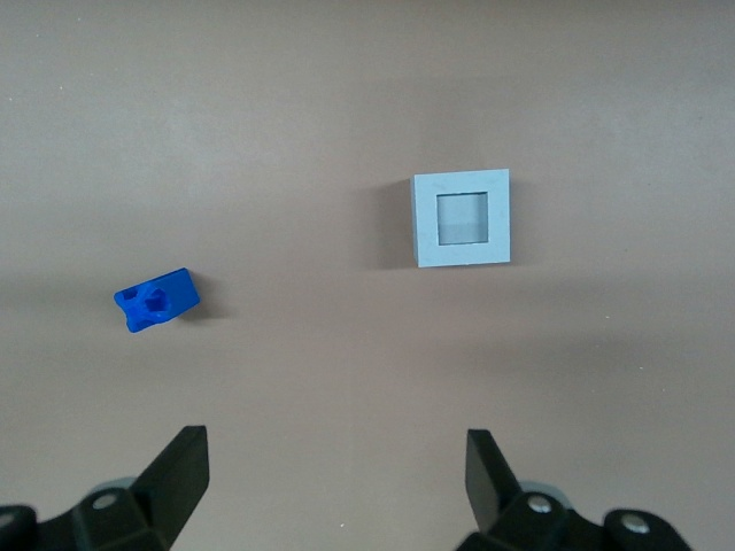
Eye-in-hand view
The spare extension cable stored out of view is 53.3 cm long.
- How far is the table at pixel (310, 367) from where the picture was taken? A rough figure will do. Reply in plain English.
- In this image, the depth of the table at pixel (310, 367) is roughly 55cm.
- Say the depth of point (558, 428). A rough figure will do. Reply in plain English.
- The image puts point (558, 428) at a depth of 55cm.
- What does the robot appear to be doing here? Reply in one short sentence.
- It seems to be getting ready to pick up a small object and perhaps place it in a box.
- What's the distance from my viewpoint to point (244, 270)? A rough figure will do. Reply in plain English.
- From the lens, point (244, 270) is about 53cm away.
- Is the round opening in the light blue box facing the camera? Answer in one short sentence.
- The opening facing the camera is square, not round.
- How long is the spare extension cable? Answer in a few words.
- 53.3 cm
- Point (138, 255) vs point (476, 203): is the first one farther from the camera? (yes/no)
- yes
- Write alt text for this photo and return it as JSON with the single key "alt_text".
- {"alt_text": "Overhead view of two blue objects on a plain grey-beige surface, with black gripper fingers at the bottom edge."}
